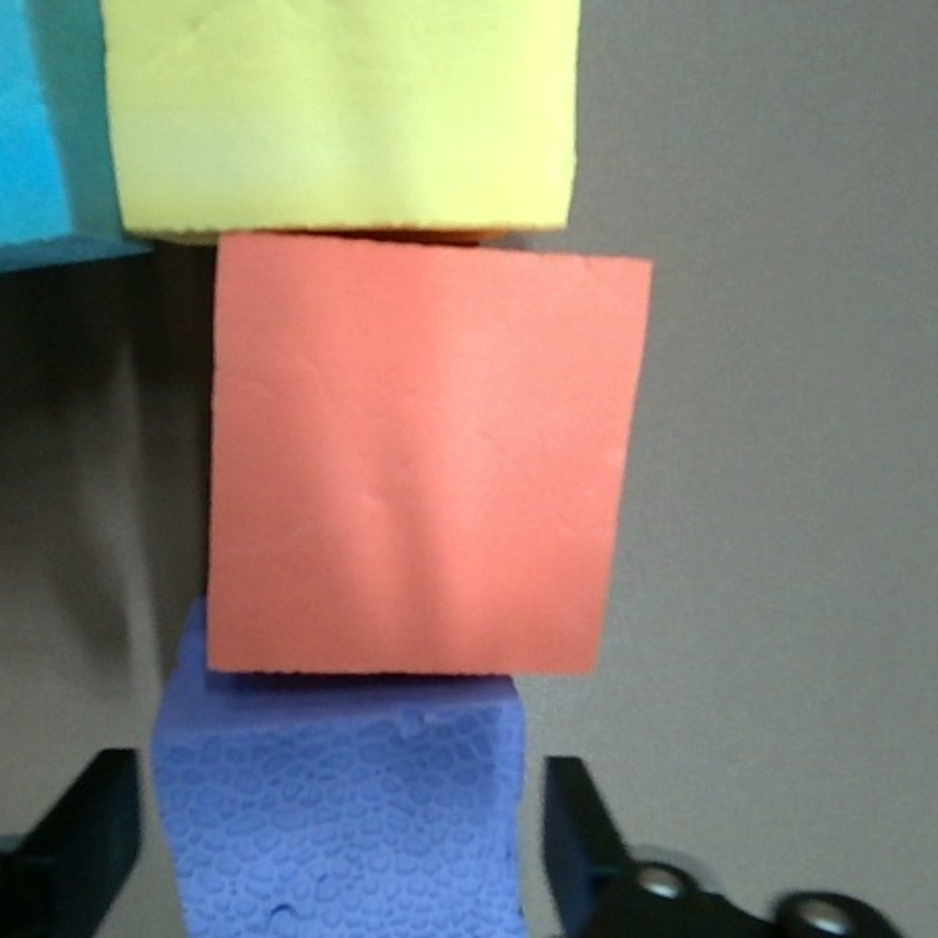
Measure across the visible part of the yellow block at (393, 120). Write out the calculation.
Actual size ≈ 5.8 cm
Edges: (110, 120), (575, 120)
Size in pixels = 575 - 110 = 465 px
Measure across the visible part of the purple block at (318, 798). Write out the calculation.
Actual size ≈ 5.6 cm
Edges: (158, 798), (519, 798)
Size in pixels = 519 - 158 = 361 px
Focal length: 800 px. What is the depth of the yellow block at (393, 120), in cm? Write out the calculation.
Distance = focal length · actual size / size in pixels = 800 · 5.8 / 465 = 10.0 cm
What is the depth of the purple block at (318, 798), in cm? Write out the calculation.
Distance = focal length · actual size / size in pixels = 800 · 5.6 / 361 = 12.4 cm
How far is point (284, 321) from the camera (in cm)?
10.2
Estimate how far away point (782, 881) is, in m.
0.21
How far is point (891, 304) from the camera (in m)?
0.17
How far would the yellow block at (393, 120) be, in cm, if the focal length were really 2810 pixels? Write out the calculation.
Distance = focal length · actual size / size in pixels = 2810 · 5.8 / 465 = 35.0 cm
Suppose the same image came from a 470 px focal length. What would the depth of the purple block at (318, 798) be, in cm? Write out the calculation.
Distance = focal length · actual size / size in pixels = 470 · 5.6 / 361 = 7.3 cm
